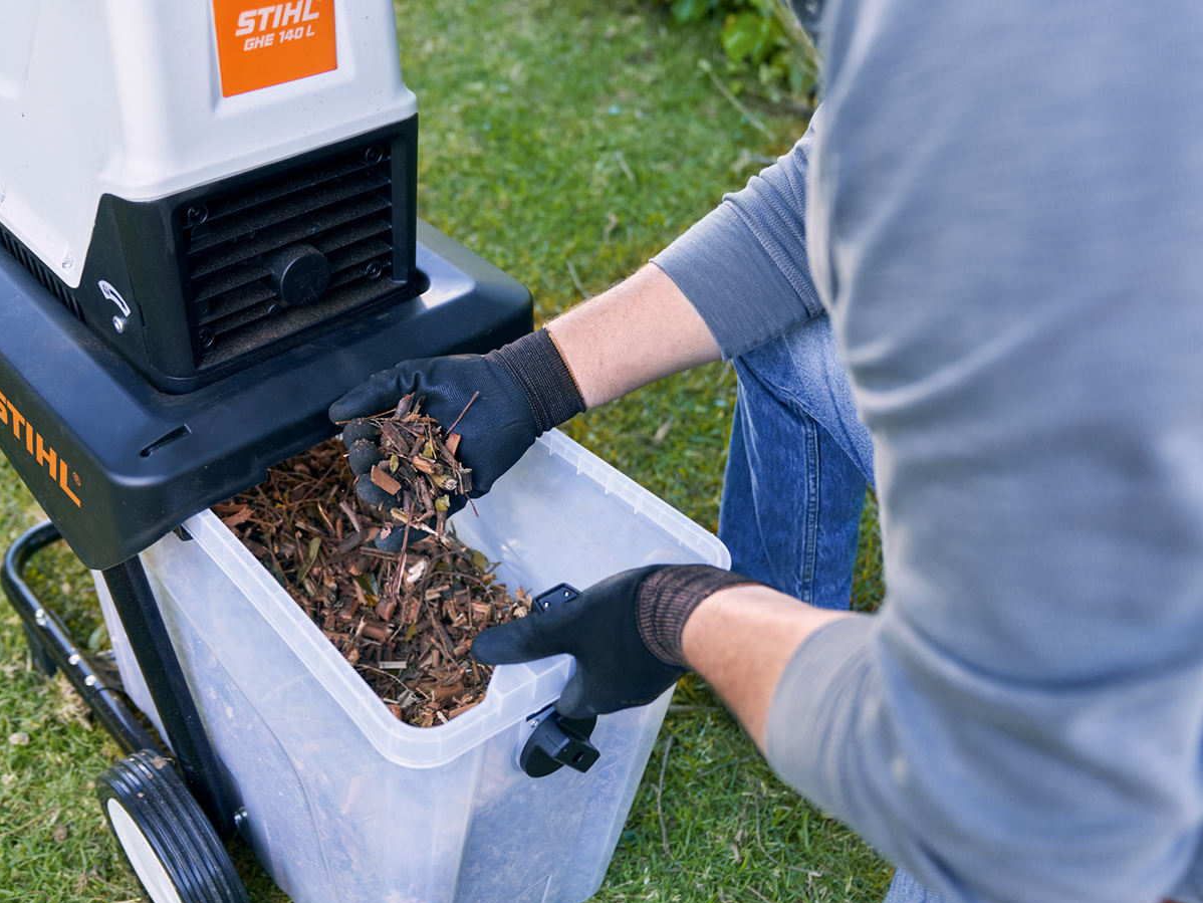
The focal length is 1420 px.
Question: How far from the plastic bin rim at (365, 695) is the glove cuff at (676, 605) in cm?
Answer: 23.3

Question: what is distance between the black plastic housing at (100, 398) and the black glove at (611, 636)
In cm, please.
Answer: 45.1

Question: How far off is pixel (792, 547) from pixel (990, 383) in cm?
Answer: 78.8

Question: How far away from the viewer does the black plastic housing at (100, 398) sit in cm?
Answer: 113.0

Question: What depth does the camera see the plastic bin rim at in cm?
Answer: 102.2

